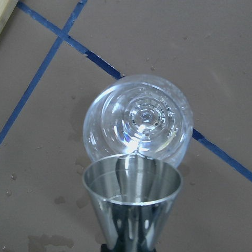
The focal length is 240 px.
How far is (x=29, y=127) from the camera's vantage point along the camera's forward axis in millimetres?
371

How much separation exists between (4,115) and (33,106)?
0.05m

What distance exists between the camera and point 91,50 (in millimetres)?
339

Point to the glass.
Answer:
(138, 122)

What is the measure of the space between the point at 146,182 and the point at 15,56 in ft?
0.92

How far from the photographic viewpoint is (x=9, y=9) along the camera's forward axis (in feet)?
1.12

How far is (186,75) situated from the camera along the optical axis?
0.32 meters

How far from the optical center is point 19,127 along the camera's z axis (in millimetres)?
373

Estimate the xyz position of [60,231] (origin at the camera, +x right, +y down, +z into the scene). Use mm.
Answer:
(-106, 170, 388)

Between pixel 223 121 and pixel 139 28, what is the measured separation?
16.3 cm

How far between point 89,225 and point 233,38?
0.33 m

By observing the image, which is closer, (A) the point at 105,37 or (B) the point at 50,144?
(A) the point at 105,37

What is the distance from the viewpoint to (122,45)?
0.33 meters

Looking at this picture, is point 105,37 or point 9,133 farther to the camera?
point 9,133

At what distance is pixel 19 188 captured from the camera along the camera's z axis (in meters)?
0.39

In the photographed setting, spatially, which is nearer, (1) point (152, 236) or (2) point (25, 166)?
(1) point (152, 236)

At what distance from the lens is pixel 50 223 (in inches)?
15.29

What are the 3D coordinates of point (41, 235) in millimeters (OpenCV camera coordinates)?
(-140, 182, 395)
